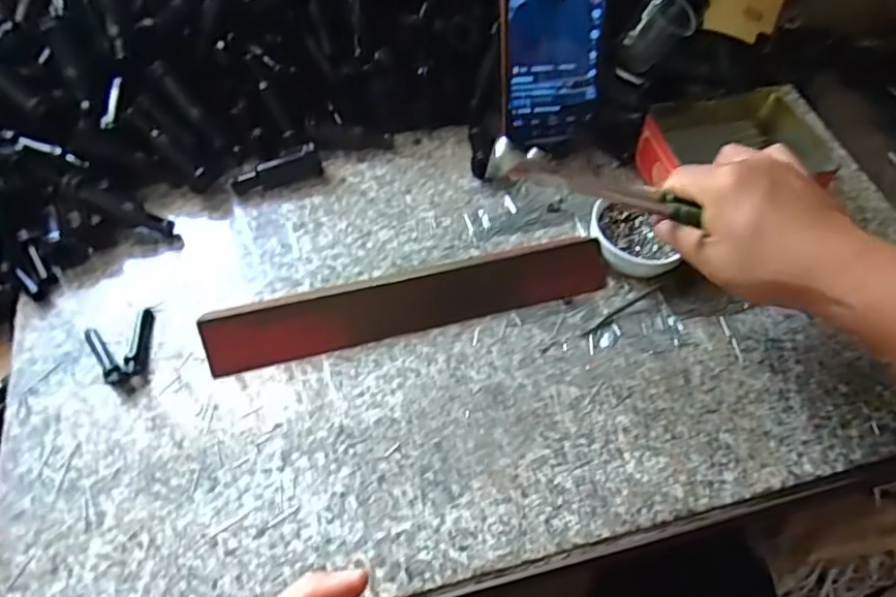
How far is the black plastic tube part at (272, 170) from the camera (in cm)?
46.1
